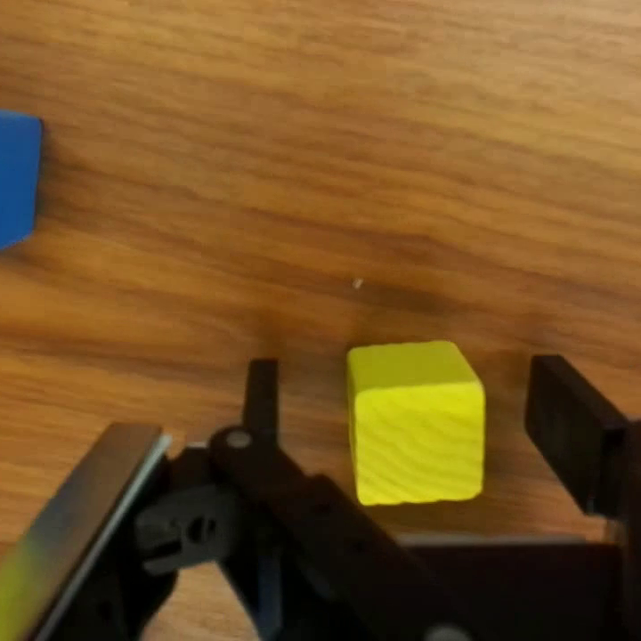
Operator: From this photo, how wide is the small yellow cube?
Robot: I'd estimate 3.0 centimetres.
Operator: how far away is the small yellow cube from the camera in this shot
Robot: Approximately 14.4 centimetres.
